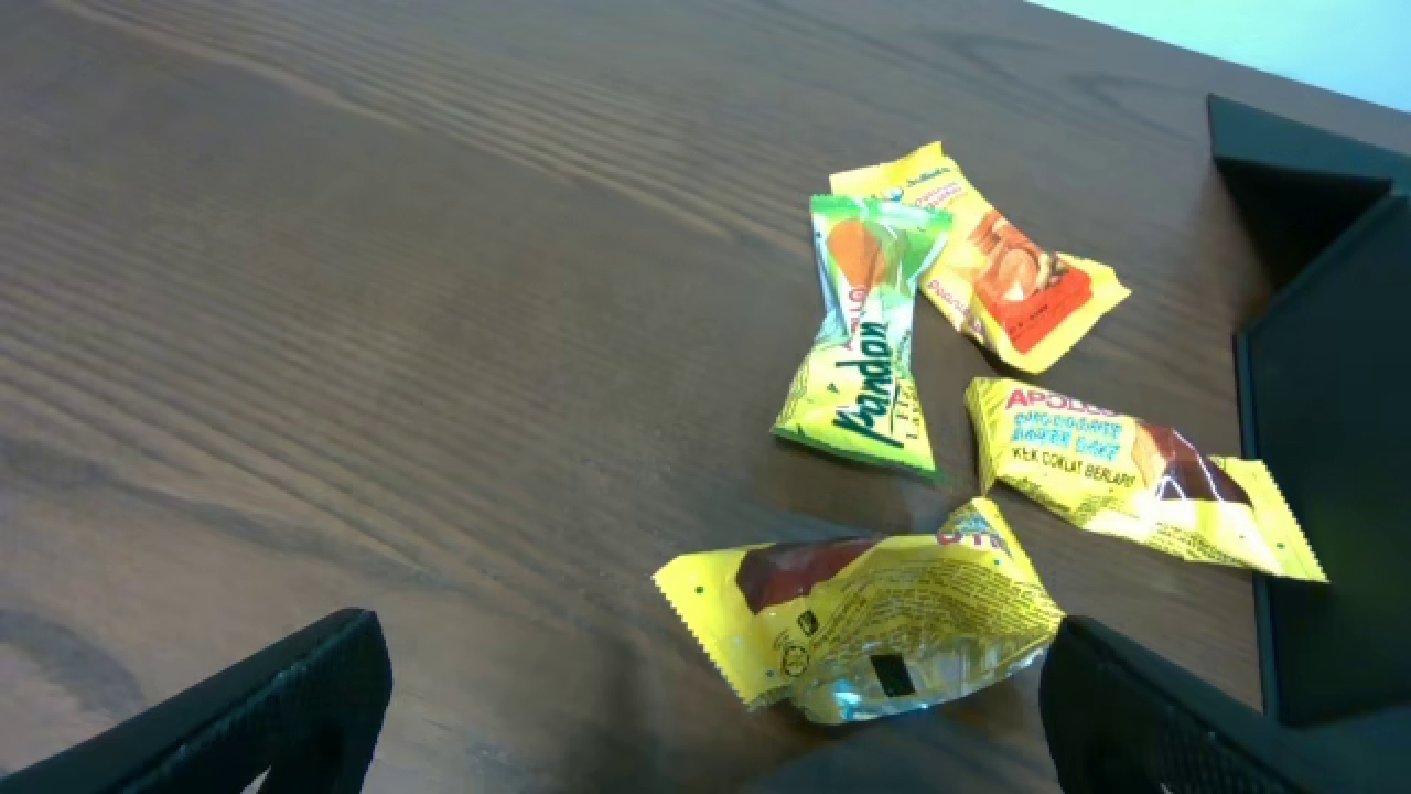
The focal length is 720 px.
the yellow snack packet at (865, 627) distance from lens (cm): 18
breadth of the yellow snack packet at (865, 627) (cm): 5
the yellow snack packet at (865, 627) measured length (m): 0.09
